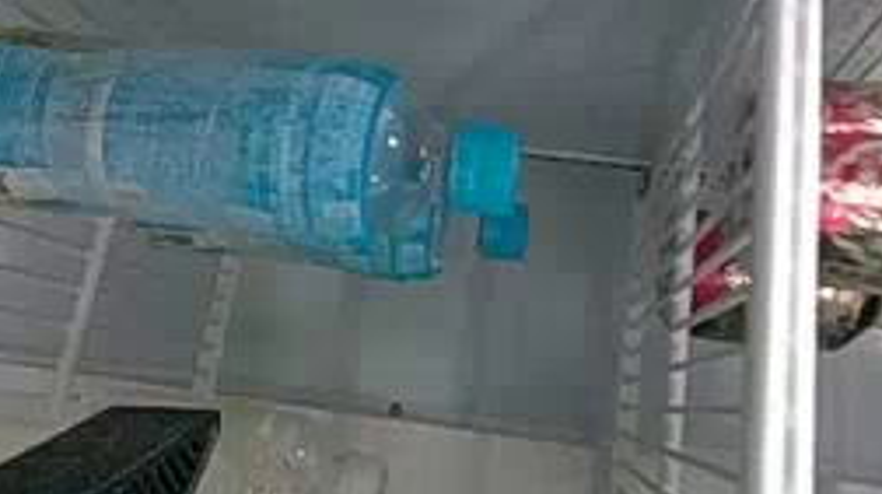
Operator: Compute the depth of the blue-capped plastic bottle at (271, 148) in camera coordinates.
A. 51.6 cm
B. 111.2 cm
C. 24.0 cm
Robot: C. 24.0 cm
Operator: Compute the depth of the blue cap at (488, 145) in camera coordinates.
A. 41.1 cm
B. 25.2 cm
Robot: B. 25.2 cm
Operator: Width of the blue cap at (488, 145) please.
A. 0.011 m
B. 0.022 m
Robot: B. 0.022 m
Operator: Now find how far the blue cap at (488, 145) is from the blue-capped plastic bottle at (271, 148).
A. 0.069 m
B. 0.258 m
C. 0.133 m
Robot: A. 0.069 m
